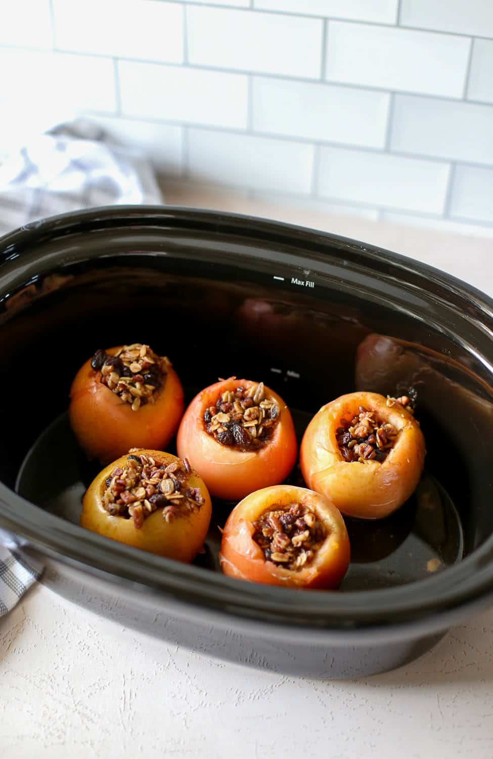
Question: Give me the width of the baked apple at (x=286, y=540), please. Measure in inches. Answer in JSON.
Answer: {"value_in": 2.9}

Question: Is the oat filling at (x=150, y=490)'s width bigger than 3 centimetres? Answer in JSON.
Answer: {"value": true}

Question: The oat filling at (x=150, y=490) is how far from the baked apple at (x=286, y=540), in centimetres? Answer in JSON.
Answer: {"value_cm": 9.1}

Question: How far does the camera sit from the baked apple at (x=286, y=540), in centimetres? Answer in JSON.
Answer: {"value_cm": 66.9}

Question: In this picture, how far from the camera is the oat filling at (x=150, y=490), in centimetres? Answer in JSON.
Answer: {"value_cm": 70.4}

